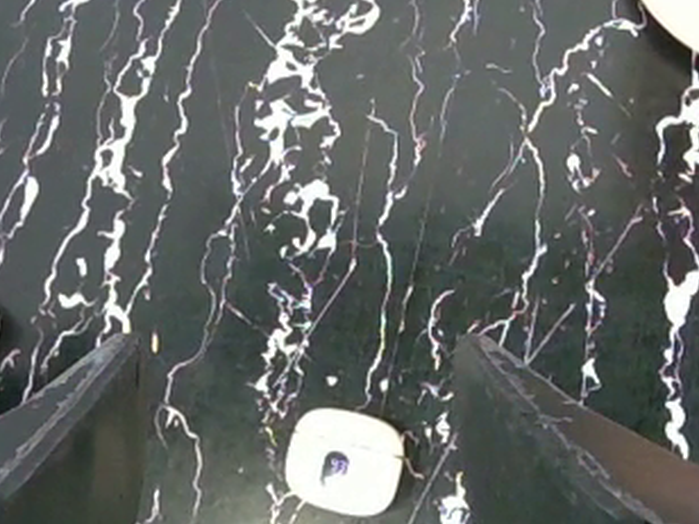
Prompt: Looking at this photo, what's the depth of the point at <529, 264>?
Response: 0.440 m

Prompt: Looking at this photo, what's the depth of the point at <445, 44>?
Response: 0.490 m

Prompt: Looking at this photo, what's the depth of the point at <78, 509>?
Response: 0.105 m

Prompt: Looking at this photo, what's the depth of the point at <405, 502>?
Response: 0.420 m

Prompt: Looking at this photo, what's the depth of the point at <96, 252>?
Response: 0.507 m

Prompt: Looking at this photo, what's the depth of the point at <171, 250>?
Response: 0.494 m

